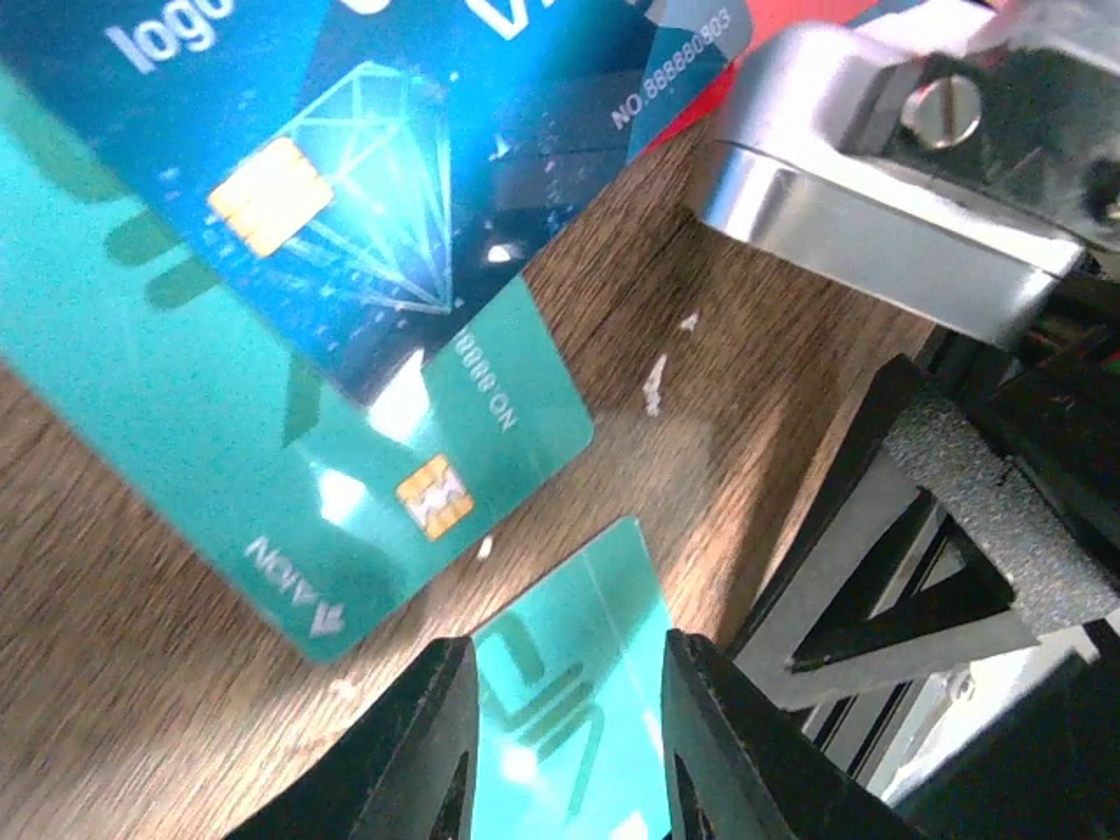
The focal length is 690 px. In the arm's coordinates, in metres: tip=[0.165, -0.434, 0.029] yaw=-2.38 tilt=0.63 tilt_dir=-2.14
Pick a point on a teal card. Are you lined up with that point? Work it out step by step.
Teal card: at (569, 660)
Going straight down, the gripper lands at: (495, 608)
Error right in the image ≈ 0.015 m
Error up in the image ≈ -0.017 m
Image right, in the arm's axes = (cos(yaw), sin(yaw)) = (cos(-2.38), sin(-2.38)) = (-0.724, -0.690)
Image up, in the arm's axes = (-sin(yaw), cos(yaw)) = (0.690, -0.724)
Move = error right × image right + error up × image up = 0.015 × (-0.724, -0.690) + (-0.017) × (0.690, -0.724) = (-0.023, 0.002) m
Target = tip + move = (0.165, -0.434) + (-0.023, 0.002) = (0.142, -0.432) m
Distance to move = √((-0.023)² + 0.002²) = 0.023 m
Lined up (within 0.02 m)? 0.023 ≥ 0.02, so no
